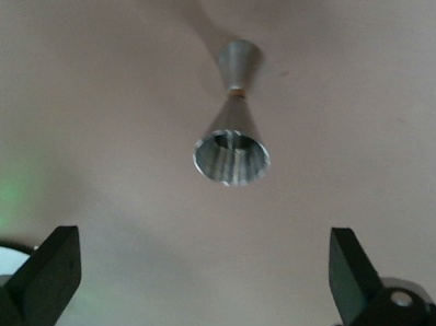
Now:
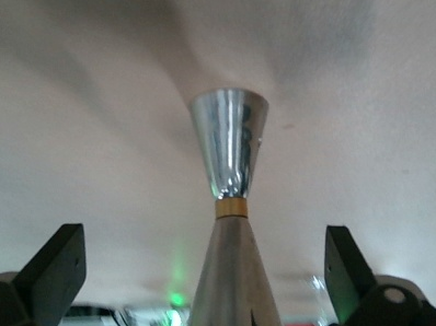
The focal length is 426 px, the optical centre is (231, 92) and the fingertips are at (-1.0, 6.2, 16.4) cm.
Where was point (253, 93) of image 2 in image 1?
[253, 44]
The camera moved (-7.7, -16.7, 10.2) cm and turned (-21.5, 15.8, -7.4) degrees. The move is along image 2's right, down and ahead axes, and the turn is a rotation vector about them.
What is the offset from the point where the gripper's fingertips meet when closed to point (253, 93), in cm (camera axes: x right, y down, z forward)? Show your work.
In image 1: (253, 44)
Lens distortion: small
Corrected for the turn = (253, 44) rotated by (21.5, -15.8, 7.4) degrees = (147, -142)
Shift in y = -142 - 93 = -235 px
Pixels from centre = -142 - 92 = -234 px
Depth = (focal length · move down - pixels from centre · move ahead) / shift = (426 · (-16.7) - (-234) · 10.2) / (-235) = (-7114.2 - (-2386.8)) / (-235) = -4727.4 / (-235) = 20.1 cm
Right of the camera = (x - centre x) · depth / focal length = (253 - 231) · 20.1 / 426 = 1.0 cm
Down from the camera = (y - centre y) · depth / focal length = (93 - 92) · 20.1 / 426 = 0.0 cm
Offset = (right, down, depth) - fingertips = (1.0, 0.0, 20.1) - (-1.0, 6.2, 16.4) = (2.0, -6.2, 3.7) cm
Between the fingers? no
